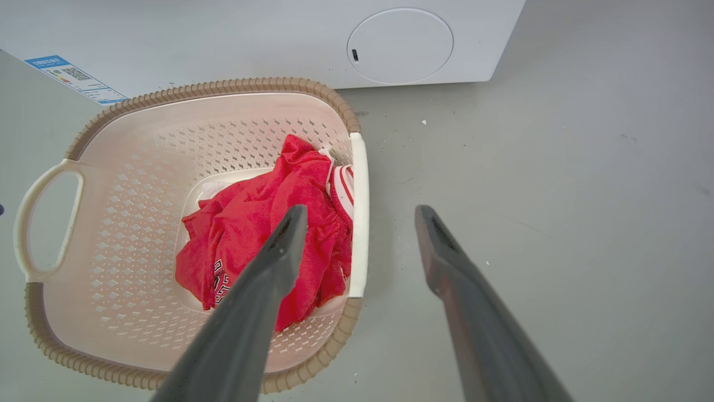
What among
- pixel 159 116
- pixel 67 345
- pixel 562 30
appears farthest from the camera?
pixel 562 30

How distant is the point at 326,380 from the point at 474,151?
0.333 metres

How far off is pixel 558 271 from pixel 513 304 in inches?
2.53

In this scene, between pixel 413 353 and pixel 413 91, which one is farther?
pixel 413 91

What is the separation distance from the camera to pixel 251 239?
0.943 ft

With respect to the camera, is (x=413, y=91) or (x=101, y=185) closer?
(x=101, y=185)

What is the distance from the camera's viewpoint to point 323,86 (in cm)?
23.5

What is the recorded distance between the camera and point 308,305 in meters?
0.278

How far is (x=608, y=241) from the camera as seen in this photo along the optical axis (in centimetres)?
30.2

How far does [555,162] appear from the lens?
0.335 meters

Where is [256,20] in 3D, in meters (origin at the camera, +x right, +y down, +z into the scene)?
(-0.101, -0.183, 0.282)

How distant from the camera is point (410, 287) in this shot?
0.326 meters

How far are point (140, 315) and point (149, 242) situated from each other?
0.089 metres

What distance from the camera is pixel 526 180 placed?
33.5cm

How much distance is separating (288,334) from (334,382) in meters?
0.102

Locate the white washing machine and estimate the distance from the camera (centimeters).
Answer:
(223, 33), 30.1 centimeters

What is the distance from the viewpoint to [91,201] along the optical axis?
0.286 m

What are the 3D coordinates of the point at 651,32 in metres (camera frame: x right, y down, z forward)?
(0.419, -0.232, 0.357)
